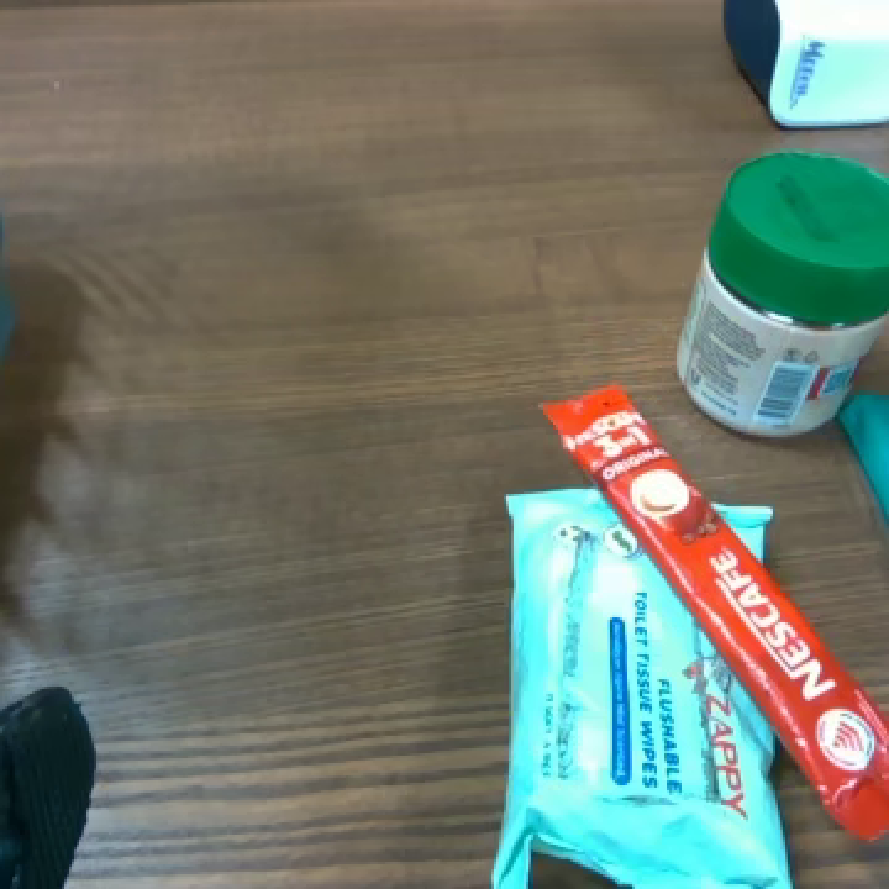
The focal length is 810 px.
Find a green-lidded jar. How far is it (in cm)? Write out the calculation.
Position in the image: (818, 225)
Opposite edges: (722, 422), (852, 161)
Apparent size = sqrt((852 - 722)^2 + (422 - 161)^2) = 292 px
Physical size ≈ 10.0 cm
Depth = focal length * physical size / apparent size = 810 * 10.0 / 292 = 27.7 cm
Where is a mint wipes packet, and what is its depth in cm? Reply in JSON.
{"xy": [643, 801], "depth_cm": 18.8}
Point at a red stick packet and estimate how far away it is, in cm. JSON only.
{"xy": [845, 742], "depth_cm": 19.9}
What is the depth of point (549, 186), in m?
0.408
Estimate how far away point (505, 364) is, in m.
0.327
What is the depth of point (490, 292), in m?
0.355
